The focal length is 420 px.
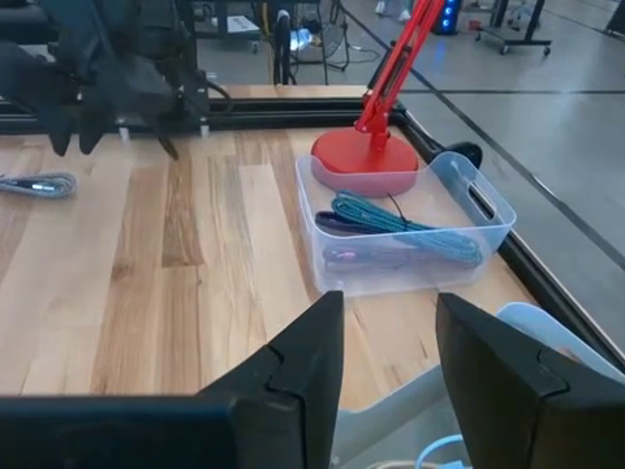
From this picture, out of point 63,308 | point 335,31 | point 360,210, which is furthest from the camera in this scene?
point 335,31

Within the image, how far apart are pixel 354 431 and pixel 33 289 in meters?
0.302

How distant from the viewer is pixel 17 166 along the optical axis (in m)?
0.529

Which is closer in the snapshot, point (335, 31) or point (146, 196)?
point (146, 196)

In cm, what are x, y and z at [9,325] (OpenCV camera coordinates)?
(-23.7, 7.1, 35.4)

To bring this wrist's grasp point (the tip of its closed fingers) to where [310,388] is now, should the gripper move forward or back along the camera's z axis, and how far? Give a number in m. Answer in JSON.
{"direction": "back", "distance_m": 0.045}

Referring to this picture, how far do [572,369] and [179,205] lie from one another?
469 mm

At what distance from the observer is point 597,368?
265 mm

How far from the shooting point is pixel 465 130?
278.3cm

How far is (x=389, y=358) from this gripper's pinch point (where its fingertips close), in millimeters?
253

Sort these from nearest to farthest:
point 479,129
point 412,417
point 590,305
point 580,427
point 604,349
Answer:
point 580,427
point 412,417
point 604,349
point 590,305
point 479,129

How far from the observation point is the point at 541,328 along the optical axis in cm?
28.6

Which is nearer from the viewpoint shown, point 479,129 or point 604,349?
point 604,349

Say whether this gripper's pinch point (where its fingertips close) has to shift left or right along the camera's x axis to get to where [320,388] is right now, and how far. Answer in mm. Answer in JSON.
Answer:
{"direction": "left", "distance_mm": 19}

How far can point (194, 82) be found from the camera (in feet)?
2.083

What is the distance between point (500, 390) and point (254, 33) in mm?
3896

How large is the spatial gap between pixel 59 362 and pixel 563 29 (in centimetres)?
621.1

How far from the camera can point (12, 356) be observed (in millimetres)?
332

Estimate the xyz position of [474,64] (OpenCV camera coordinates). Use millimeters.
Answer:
(1526, -1598, 3837)

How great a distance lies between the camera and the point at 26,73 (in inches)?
15.31

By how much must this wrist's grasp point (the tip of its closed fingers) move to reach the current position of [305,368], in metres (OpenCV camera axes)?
(-0.022, 0.002, -0.041)

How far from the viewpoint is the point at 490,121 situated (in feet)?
9.543

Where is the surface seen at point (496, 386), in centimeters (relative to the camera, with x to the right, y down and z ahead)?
(3.1, 2.6, 6.9)

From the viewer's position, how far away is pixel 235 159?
575mm

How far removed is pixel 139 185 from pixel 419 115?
2725mm

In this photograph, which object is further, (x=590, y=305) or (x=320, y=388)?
(x=590, y=305)
